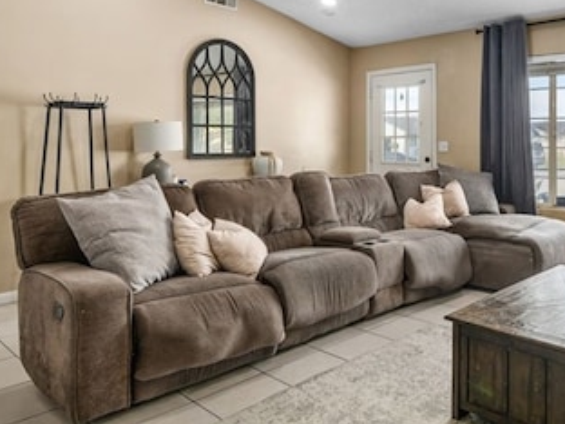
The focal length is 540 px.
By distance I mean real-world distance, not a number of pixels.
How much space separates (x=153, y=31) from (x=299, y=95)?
1.85 m

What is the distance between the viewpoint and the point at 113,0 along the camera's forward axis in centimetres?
467

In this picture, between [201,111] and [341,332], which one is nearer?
[341,332]

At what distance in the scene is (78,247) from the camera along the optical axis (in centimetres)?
295

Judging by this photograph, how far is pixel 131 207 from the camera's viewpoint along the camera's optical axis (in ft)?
9.91

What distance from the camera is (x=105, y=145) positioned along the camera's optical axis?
4789 mm

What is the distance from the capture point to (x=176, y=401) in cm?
274

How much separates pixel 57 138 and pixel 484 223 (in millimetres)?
3544

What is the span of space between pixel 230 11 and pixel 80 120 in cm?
188

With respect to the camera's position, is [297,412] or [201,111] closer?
[297,412]

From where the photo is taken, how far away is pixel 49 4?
4.37 metres

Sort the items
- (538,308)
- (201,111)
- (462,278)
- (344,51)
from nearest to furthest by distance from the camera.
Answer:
(538,308) < (462,278) < (201,111) < (344,51)

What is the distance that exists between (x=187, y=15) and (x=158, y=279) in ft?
10.3

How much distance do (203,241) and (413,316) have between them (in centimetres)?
160

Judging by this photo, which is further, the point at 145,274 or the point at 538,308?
the point at 145,274

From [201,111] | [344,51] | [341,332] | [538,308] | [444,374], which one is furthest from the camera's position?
[344,51]

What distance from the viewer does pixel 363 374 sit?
113 inches

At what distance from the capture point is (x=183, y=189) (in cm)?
345

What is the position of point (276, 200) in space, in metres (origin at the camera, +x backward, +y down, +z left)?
(-3.91, -0.10, 0.03)

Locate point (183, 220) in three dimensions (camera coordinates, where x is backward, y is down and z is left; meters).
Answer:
(-3.17, 0.03, 0.54)

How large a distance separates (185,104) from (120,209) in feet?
8.16

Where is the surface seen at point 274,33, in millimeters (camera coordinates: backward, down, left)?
(-5818, -1976, 84)

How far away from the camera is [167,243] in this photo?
309 centimetres
